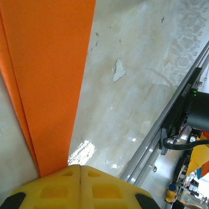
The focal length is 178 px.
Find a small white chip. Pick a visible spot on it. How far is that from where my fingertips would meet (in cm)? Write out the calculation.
Where the fingertips would meet: at (80, 174), depth ≈ 9.4 cm
Small white chip: at (118, 69), depth ≈ 10.5 cm
Ahead = object depth − fingertip depth = 10.5 − 9.4 = 1.1 cm
Right of the fingertips ≈ 2.3 cm
Down from the fingertips ≈ -5.8 cm
Straight-line distance = √(ahead² + right² + down²) = √(1.1² + 2.3² + (-5.8)²) = 6.3 cm
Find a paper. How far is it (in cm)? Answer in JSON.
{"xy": [45, 67], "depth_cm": 6.1}
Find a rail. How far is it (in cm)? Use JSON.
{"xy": [150, 142], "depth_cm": 21.7}
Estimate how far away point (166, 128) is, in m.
0.25
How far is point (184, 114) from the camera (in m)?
0.29
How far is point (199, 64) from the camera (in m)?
0.36
